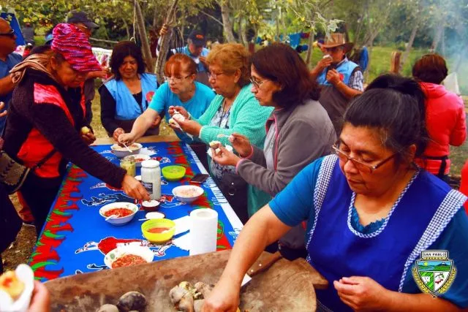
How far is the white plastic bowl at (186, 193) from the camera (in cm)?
251.0
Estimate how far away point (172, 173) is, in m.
2.871
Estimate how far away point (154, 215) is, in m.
2.215
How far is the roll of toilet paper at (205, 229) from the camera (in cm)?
180.1
